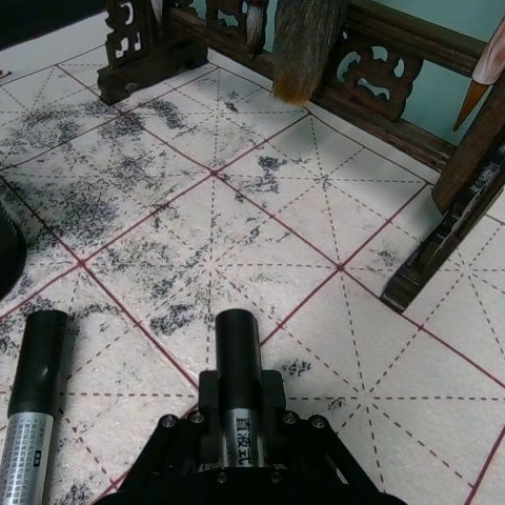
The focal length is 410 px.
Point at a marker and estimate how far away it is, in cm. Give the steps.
Position in the image: (32, 405)
Edge pixels: (8, 405), (55, 412)
Size in pixels = sqrt((55 - 8)^2 + (412 - 405)^2) = 48 px
True size ≈ 1.8 cm
Depth = focal length * true size / size in pixels = 410 * 1.8 / 48 = 15.4 cm
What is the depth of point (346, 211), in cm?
24.9
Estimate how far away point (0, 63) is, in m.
0.345
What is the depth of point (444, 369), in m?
0.192
